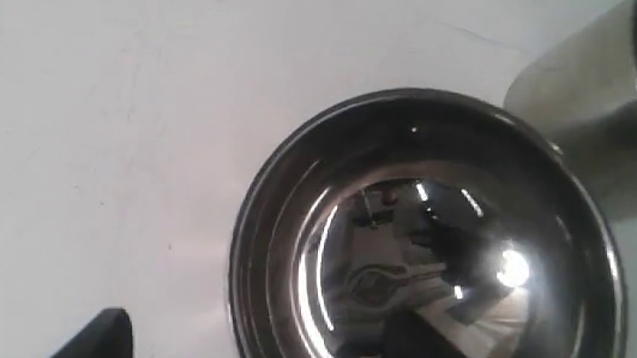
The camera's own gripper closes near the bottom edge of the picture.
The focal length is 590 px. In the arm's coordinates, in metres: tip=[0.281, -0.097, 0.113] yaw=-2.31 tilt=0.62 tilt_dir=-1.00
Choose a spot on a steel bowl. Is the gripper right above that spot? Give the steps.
Steel bowl: at (419, 201)
Going straight down, the gripper lands at: (205, 343)
Offset right in the image: about 0.061 m
Offset up in the image: about 0.045 m
Image right, in the arm's axes = (cos(yaw), sin(yaw)) = (cos(-2.31), sin(-2.31)) = (-0.674, -0.739)
Image up, in the arm's axes = (-sin(yaw), cos(yaw)) = (0.739, -0.674)
Move = offset right * image right + offset up * image up = 0.061 * (-0.674, -0.739) + 0.045 * (0.739, -0.674) = (-0.008, -0.075) m
New position = tip + move = (0.281, -0.097) + (-0.008, -0.075) = (0.273, -0.172) m
Distance to move = sqrt((-0.008)^2 + (-0.075)^2) = 0.075 m
Lined up (within 0.02 m)? 0.075 >= 0.02, so no
